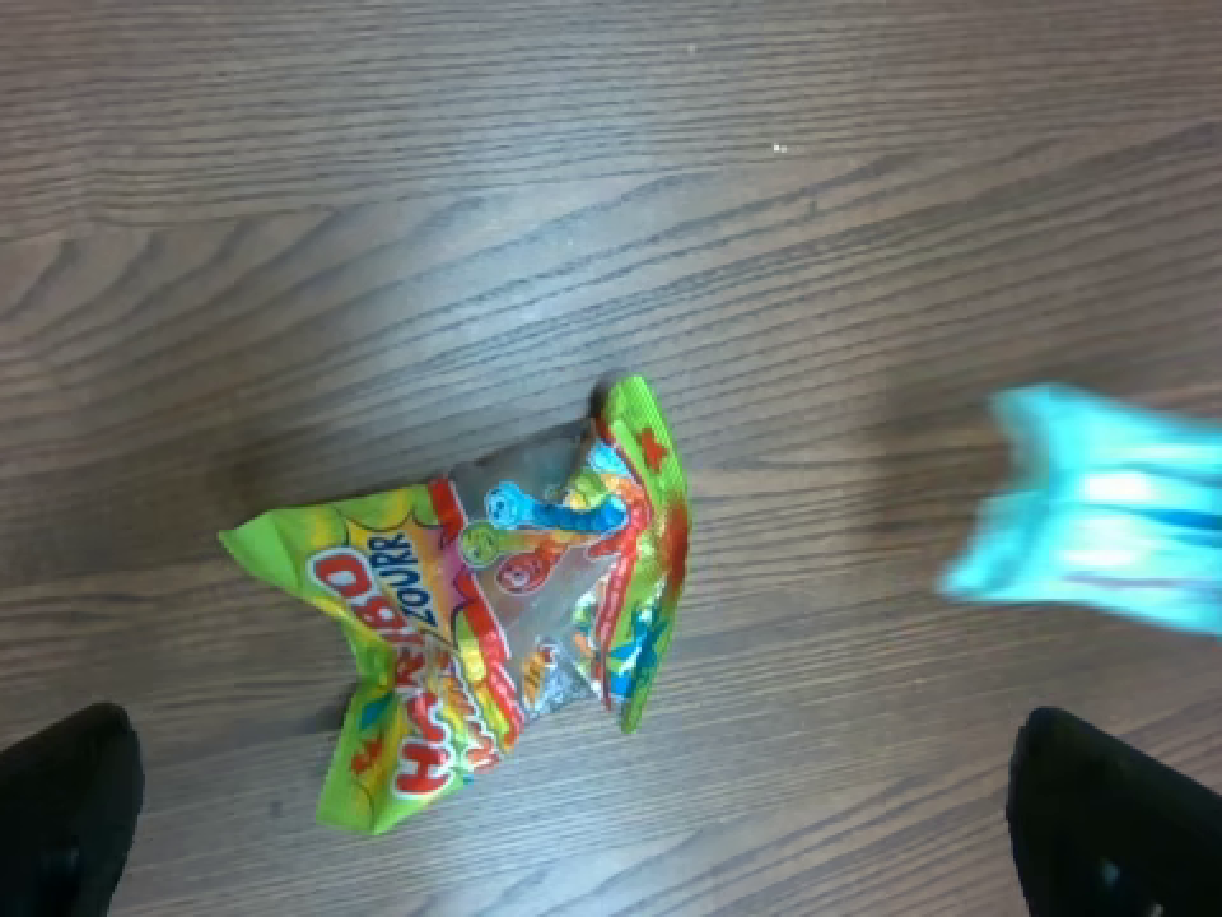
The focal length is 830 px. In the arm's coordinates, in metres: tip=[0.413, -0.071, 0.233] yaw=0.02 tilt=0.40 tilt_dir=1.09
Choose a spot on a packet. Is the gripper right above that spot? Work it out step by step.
Packet: pixel (495, 574)
Spot straight below the gripper: (446, 497)
Offset right in the image ≈ 0.015 m
Offset up in the image ≈ -0.025 m
Image right, in the arm's axes = (cos(yaw), sin(yaw)) = (cos(0.02), sin(0.02)) = (1.000, 0.020)
Image up, in the arm's axes = (-sin(yaw), cos(yaw)) = (-0.020, 1.000)
Move = offset right * image right + offset up * image up = 0.015 * (1.000, 0.020) + (-0.025) * (-0.020, 1.000) = (0.015, -0.025) m
Goal = tip + move = (0.413, -0.071) + (0.015, -0.025) = (0.428, -0.096) m
Length of the move = sqrt(0.015^2 + (-0.025)^2) = 0.029 m
Lined up (within 0.02 m)? 0.029 >= 0.02, so no
